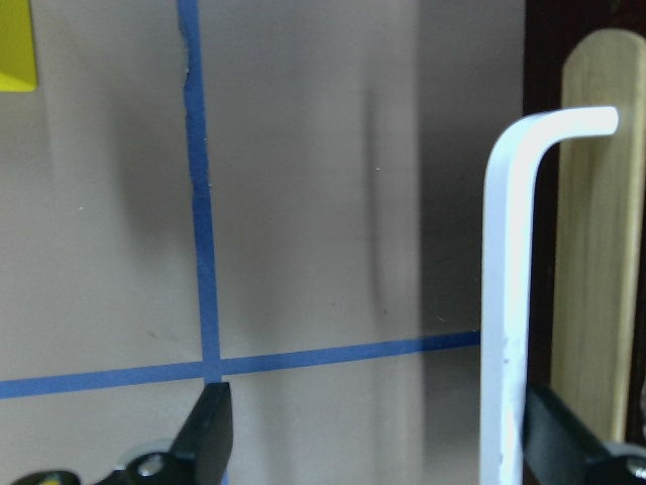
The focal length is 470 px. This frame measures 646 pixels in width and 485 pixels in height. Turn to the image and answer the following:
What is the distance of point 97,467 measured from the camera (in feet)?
0.90

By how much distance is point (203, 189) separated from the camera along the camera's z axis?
259mm

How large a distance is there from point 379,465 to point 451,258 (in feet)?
0.49

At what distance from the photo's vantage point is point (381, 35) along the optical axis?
265 millimetres

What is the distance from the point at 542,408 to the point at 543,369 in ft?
0.27

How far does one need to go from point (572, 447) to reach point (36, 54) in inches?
10.64

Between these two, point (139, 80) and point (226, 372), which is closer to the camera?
point (139, 80)

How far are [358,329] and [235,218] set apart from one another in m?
0.10

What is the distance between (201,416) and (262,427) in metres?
0.19

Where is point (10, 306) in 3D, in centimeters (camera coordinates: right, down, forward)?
(-16.9, 3.4, 24.7)

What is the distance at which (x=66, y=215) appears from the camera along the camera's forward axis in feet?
0.80

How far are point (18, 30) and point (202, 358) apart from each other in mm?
188

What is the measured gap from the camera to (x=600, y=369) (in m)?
0.16

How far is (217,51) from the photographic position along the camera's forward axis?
24.7 centimetres

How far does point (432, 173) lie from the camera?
0.29 meters

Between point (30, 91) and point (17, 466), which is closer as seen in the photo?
point (30, 91)

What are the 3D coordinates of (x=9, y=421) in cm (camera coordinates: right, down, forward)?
(-17.7, 9.9, 25.8)

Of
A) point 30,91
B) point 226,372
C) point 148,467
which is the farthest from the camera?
point 226,372

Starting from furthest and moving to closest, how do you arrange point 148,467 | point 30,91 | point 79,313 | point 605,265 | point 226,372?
point 226,372
point 79,313
point 30,91
point 605,265
point 148,467

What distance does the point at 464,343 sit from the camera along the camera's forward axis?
1.037 ft

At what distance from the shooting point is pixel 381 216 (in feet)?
0.94

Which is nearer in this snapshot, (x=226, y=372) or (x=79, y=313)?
(x=79, y=313)

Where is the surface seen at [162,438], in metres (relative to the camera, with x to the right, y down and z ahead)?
(-0.101, 0.117, 0.281)
